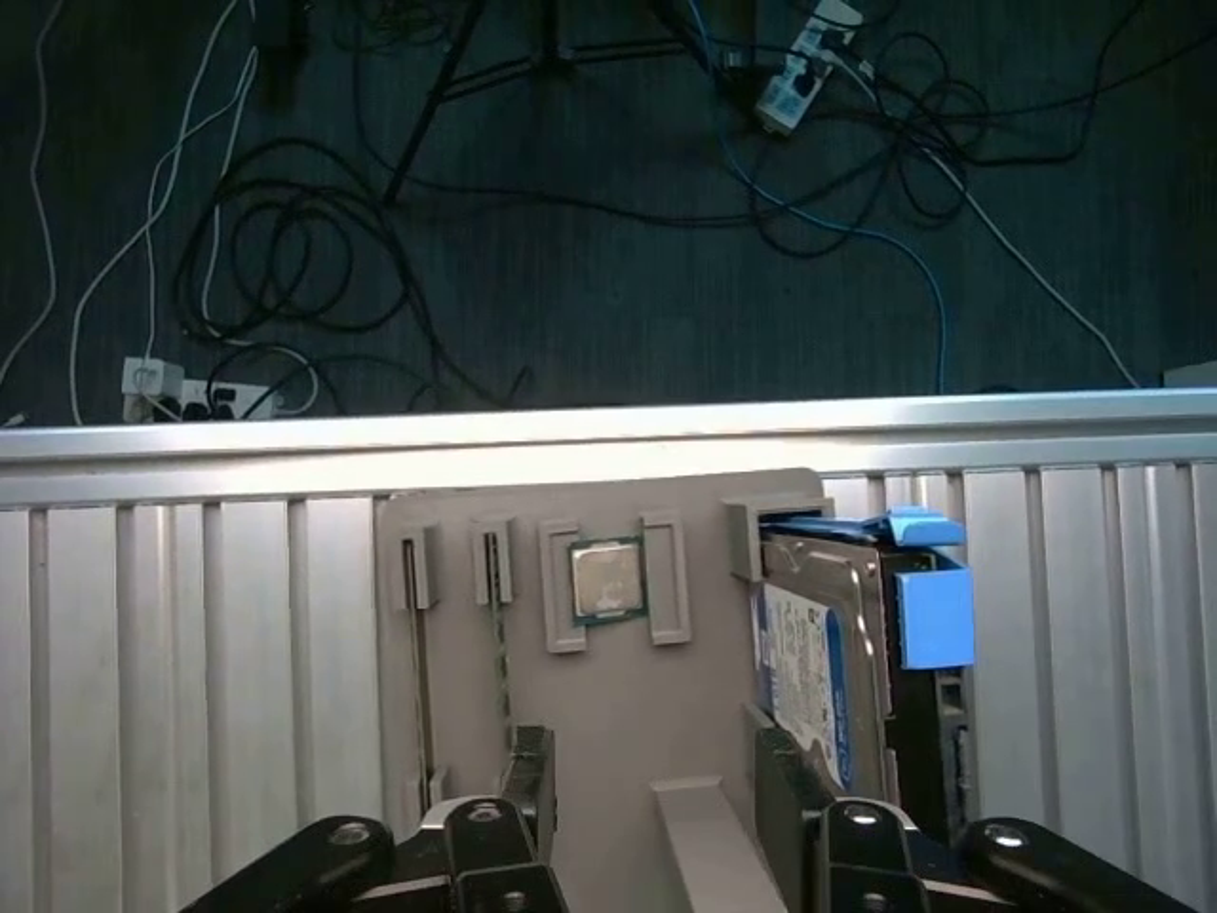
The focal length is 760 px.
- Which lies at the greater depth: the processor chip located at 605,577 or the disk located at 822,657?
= processor chip
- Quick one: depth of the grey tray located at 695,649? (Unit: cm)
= 34.8
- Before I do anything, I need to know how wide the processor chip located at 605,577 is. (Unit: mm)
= 33
